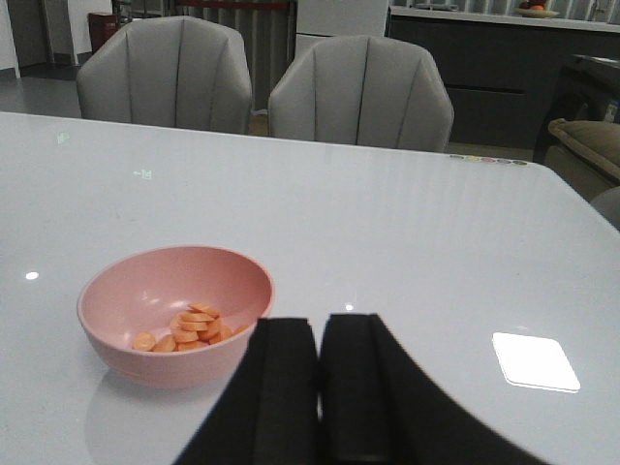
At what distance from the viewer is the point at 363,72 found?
51.14 inches

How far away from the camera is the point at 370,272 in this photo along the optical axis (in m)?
0.501

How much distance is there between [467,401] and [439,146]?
93.1 centimetres

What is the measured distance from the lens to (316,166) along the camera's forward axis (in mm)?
793

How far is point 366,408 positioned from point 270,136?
120.9 centimetres

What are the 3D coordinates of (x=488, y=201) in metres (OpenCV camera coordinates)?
(0.266, -0.028, 0.703)

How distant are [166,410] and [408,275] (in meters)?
0.276

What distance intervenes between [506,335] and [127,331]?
317mm

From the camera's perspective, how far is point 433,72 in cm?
122.4

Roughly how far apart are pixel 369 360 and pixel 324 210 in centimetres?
54.4

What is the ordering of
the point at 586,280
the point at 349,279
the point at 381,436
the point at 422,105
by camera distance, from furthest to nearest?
the point at 422,105
the point at 586,280
the point at 349,279
the point at 381,436

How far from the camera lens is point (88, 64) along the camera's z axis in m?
1.268

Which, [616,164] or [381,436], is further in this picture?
[616,164]

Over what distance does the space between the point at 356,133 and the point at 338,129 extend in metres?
0.052

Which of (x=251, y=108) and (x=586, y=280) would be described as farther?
(x=251, y=108)

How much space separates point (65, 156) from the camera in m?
0.752

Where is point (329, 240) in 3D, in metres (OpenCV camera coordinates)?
(0.026, 0.023, 0.559)

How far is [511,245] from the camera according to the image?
58.2 cm

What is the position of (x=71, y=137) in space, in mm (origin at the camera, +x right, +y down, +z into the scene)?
(-413, -147, 841)

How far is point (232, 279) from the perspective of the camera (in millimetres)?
403

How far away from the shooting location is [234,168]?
29.93 inches

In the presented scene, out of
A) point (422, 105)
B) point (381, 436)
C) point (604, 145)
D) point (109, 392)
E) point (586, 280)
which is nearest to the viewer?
point (381, 436)

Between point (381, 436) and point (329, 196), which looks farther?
point (329, 196)
